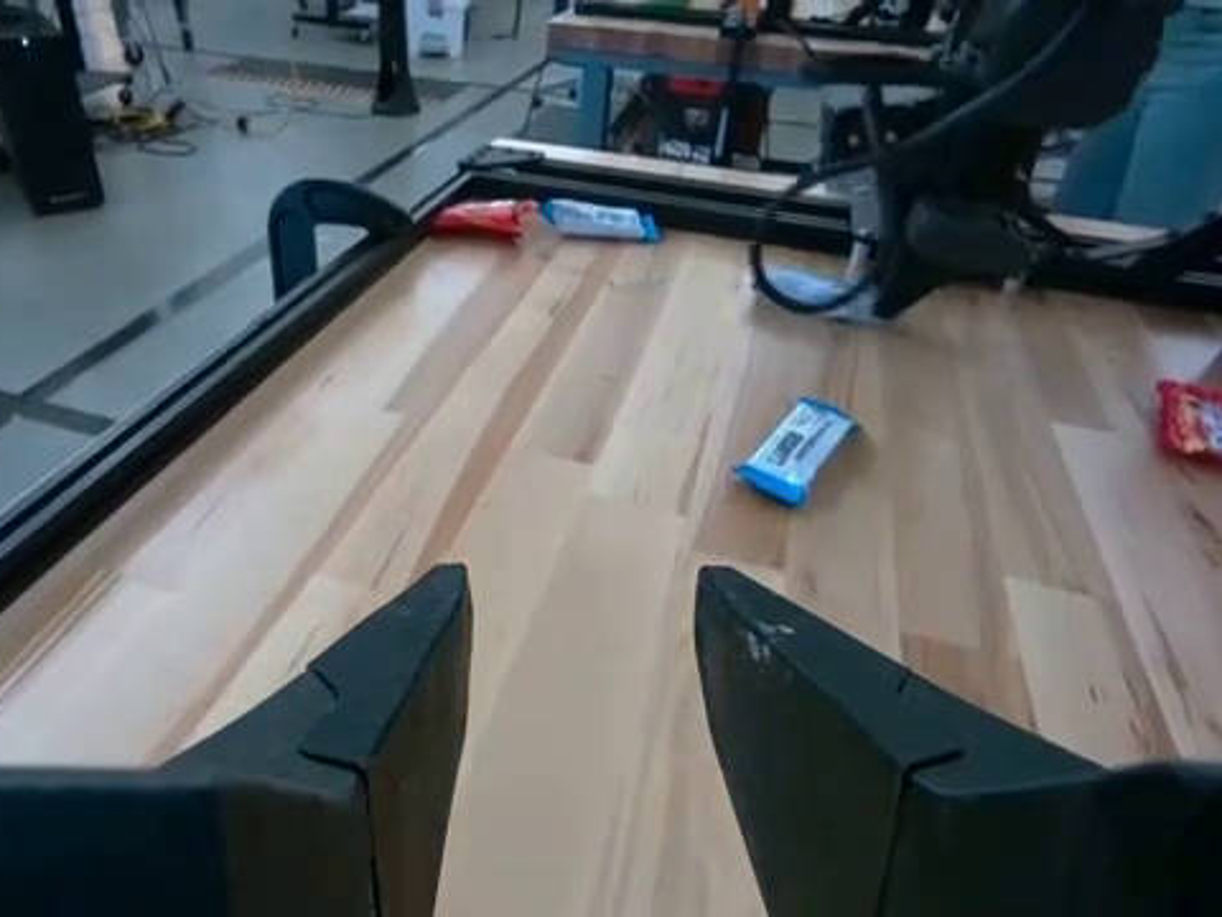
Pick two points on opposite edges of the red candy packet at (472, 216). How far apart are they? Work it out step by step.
Actual span ≈ 6.5 cm
Edges: (440, 213), (526, 221)
Span in the image = √((526 − 440)² + (221 − 213)²) = 86 px
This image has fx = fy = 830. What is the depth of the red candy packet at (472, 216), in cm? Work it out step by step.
Distance = focal length × actual span / span in the image = 830 × 6.5 / 86 = 62.7 cm
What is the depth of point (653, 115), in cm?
255.0
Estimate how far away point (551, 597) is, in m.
0.321
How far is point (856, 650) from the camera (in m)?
0.078
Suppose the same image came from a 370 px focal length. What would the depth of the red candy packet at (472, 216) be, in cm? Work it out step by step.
Distance = focal length × actual span / span in the image = 370 × 6.5 / 86 = 28.0 cm
